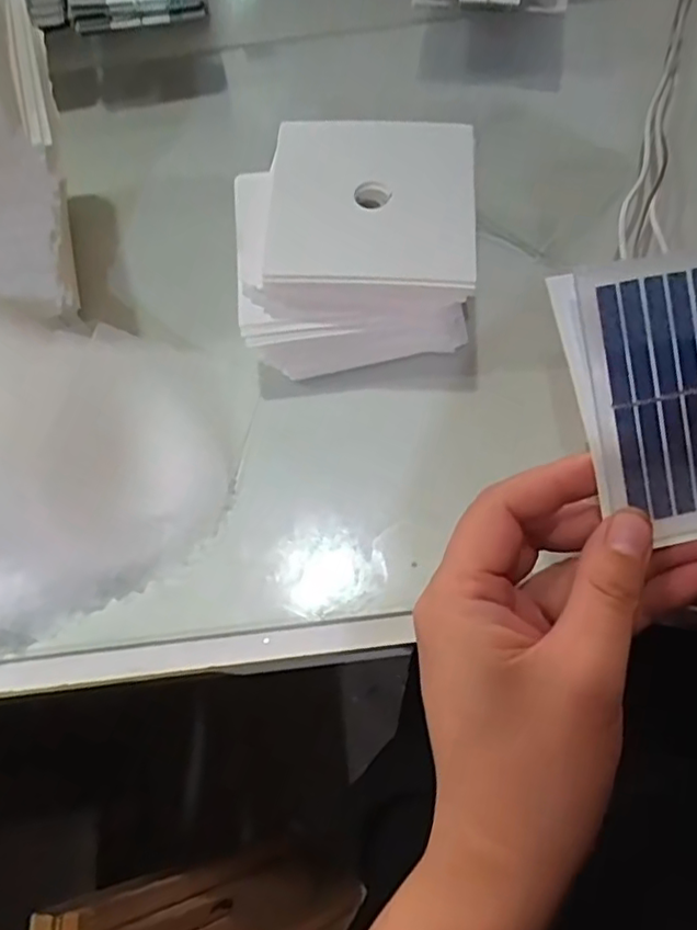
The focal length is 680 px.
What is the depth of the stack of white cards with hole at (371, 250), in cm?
34.7
